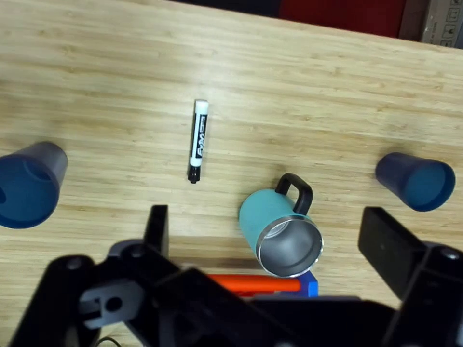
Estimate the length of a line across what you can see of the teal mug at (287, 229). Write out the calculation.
Actual size ≈ 13.1 cm
Endpoints: (264, 189), (309, 268)
Apparent size = √((309 − 264)² + (268 − 189)²) = 91 px
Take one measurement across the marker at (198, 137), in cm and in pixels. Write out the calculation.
Actual size ≈ 12.3 cm
Endpoints: (194, 183), (202, 100)
Apparent size = √((202 − 194)² + (183 − 100)²) = 83 px
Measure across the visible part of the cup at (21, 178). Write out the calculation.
Actual size ≈ 8.3 cm
Endpoints: (11, 153), (39, 223)
Apparent size = √((39 − 11)² + (223 − 153)²) = 75 px
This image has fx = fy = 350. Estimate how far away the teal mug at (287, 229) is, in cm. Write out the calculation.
Depth = focal length × actual size ÷ apparent size = 350 × 13.1 ÷ 91 = 50.4 cm
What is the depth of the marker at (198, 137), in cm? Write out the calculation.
Depth = focal length × actual size ÷ apparent size = 350 × 12.3 ÷ 83 = 51.9 cm
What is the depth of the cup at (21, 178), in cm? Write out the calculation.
Depth = focal length × actual size ÷ apparent size = 350 × 8.3 ÷ 75 = 38.7 cm
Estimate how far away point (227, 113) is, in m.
0.512
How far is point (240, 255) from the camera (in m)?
0.599
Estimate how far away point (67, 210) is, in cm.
52.9
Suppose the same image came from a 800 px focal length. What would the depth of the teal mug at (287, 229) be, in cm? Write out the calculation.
Depth = focal length × actual size ÷ apparent size = 800 × 13.1 ÷ 91 = 115.2 cm
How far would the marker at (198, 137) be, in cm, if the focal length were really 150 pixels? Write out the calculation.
Depth = focal length × actual size ÷ apparent size = 150 × 12.3 ÷ 83 = 22.2 cm
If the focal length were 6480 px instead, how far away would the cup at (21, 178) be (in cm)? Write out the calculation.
Depth = focal length × actual size ÷ apparent size = 6480 × 8.3 ÷ 75 = 717.1 cm
